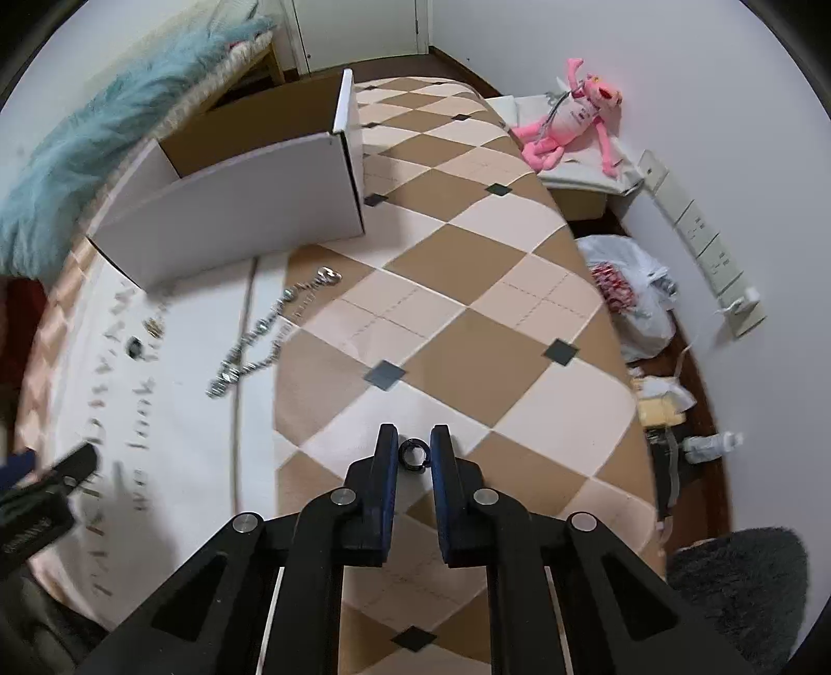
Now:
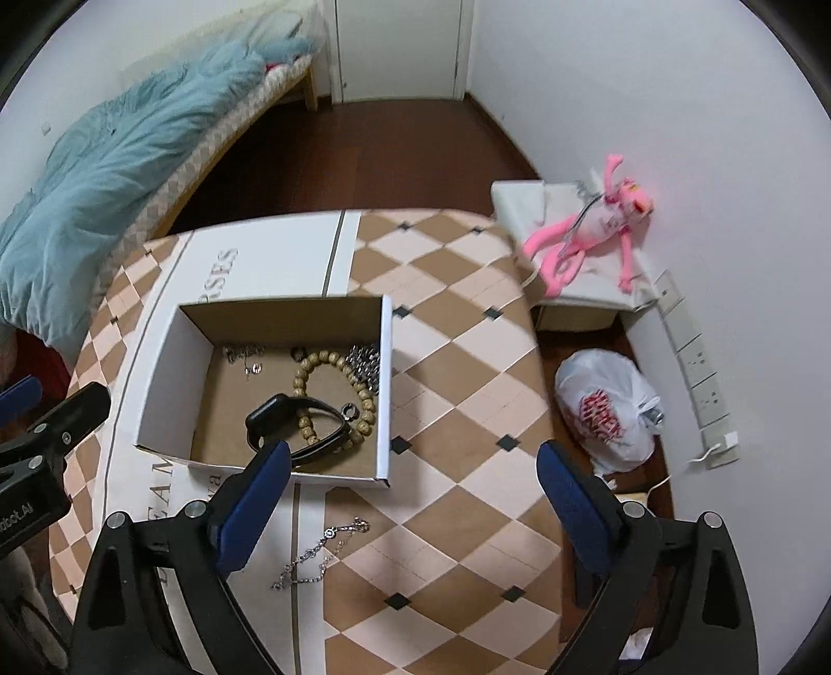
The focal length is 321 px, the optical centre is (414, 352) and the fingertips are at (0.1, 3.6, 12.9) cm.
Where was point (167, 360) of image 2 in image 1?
[137, 178]
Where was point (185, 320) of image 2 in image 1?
[160, 153]
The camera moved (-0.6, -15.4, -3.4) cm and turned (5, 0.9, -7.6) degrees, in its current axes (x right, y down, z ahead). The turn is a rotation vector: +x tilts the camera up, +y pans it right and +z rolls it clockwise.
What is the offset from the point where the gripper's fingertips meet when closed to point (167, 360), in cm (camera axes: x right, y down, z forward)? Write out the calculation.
Same point in image 1: (137, 178)
Lens distortion: too large to triangulate
Depth by eye ≈ 19.2 cm
Right of the camera ≈ -18.9 cm
Down from the camera ≈ 0.6 cm
From the fingertips = (right, down, depth) - fingertips = (-18.9, 0.6, 19.2) - (0.1, 3.6, 12.9) = (-19.0, -3.0, 6.3) cm
Would the fingertips close on that exact spot? no
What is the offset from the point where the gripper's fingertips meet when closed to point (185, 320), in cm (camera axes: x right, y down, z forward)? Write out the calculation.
Same point in image 1: (160, 153)
Lens distortion: too large to triangulate
Depth by eye ≈ 21.3 cm
Right of the camera ≈ -18.8 cm
Down from the camera ≈ -2.7 cm
From the fingertips = (right, down, depth) - fingertips = (-18.8, -2.7, 21.3) - (0.1, 3.6, 12.9) = (-18.9, -6.3, 8.4) cm
Would the fingertips close on that exact spot? no
